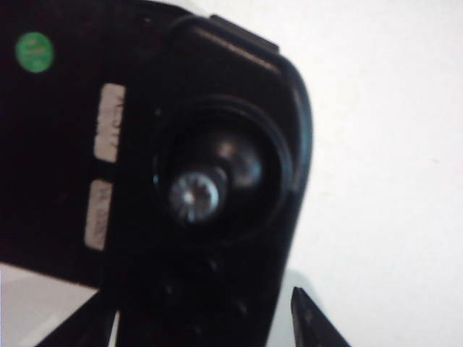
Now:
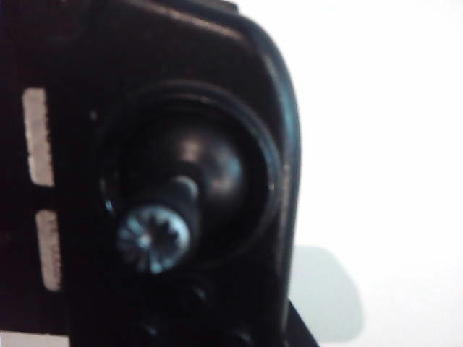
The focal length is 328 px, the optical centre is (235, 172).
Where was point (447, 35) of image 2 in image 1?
out of view
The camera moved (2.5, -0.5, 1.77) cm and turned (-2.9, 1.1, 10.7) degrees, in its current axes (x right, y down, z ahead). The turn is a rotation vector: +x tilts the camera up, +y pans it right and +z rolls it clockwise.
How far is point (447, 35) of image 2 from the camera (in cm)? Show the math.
Match in image 1: out of view, so can't triangulate
Estimated depth ≈ 8.8 cm
